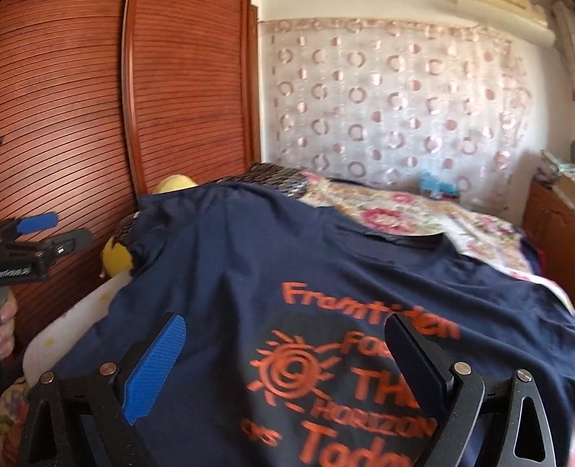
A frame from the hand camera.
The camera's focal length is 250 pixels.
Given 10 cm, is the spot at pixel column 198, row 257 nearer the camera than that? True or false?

False

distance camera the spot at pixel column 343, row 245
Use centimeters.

37.2

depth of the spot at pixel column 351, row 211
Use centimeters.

109.4

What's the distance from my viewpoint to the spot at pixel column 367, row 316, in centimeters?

24.3

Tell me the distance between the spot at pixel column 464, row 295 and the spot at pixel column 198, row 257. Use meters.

0.332

